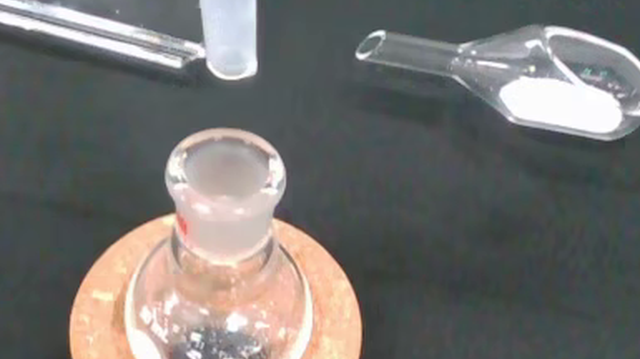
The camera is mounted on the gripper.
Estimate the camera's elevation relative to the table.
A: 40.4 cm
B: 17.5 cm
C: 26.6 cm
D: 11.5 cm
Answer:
C
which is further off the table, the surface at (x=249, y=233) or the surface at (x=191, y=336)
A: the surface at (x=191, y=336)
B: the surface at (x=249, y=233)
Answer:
B
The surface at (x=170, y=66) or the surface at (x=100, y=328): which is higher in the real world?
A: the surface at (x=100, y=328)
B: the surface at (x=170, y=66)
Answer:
A
